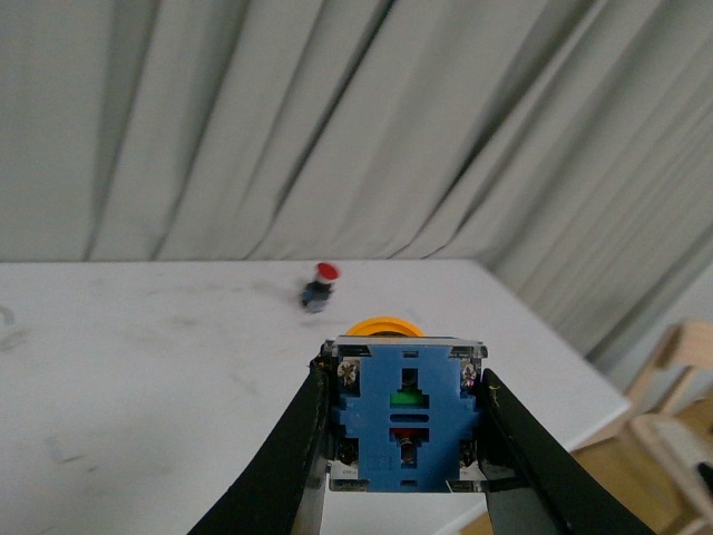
dist the surface at 289,235 to the surface at 407,134?
=> roughly 24.6 cm
dist the surface at 129,478 to the surface at 5,242?
=> roughly 30.9 cm
dist the surface at 164,320 to the surface at 538,204?
=> roughly 82.9 cm
How far off is the surface at 289,235 from whoever took this picture?
=> Estimated at 71.9 cm.
